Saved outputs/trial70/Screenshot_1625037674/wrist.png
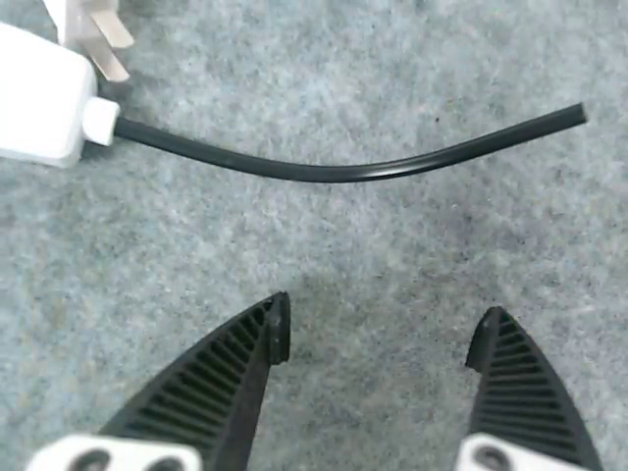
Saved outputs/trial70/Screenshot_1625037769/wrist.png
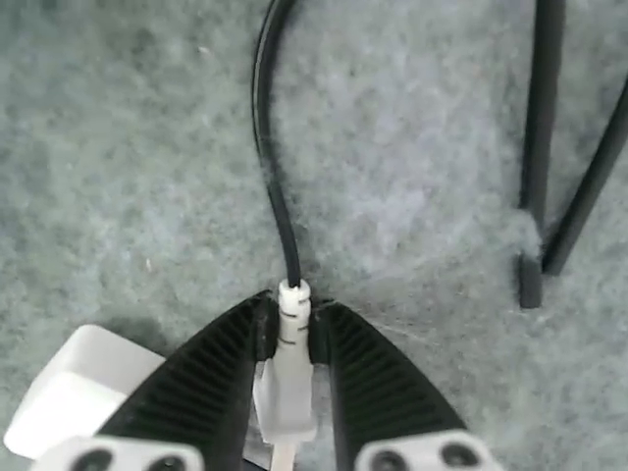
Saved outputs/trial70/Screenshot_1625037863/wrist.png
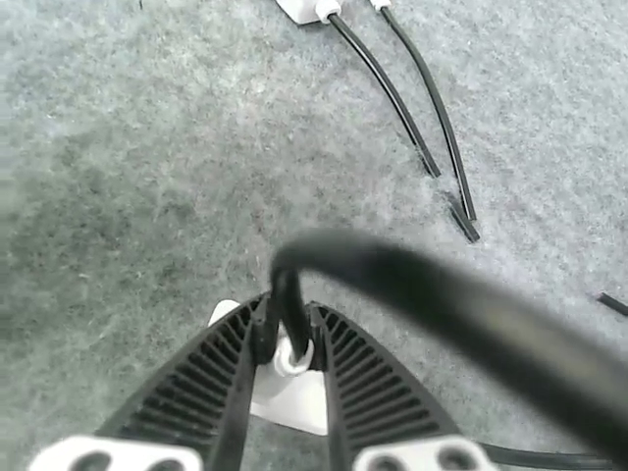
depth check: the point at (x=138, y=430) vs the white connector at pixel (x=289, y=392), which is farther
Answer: the white connector at pixel (x=289, y=392)
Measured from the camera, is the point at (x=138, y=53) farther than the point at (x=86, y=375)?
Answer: yes
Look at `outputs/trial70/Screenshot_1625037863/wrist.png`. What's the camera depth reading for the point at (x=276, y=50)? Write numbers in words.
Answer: twenty centimetres
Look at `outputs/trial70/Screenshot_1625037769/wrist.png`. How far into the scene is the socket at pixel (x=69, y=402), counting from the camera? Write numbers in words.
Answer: ten centimetres
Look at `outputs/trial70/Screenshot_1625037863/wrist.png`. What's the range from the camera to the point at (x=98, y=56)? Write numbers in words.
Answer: seventeen centimetres
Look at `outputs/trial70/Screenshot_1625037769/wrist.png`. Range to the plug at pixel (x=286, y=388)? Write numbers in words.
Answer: twelve centimetres
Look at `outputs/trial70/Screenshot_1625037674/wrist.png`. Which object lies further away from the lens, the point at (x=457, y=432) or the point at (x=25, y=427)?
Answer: the point at (x=457, y=432)
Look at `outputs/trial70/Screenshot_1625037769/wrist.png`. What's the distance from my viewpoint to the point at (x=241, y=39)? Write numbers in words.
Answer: nine centimetres
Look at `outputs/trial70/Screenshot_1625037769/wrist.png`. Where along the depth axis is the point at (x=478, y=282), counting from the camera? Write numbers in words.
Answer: twelve centimetres
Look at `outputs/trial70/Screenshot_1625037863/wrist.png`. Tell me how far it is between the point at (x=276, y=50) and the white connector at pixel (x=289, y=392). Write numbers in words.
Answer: fourteen centimetres
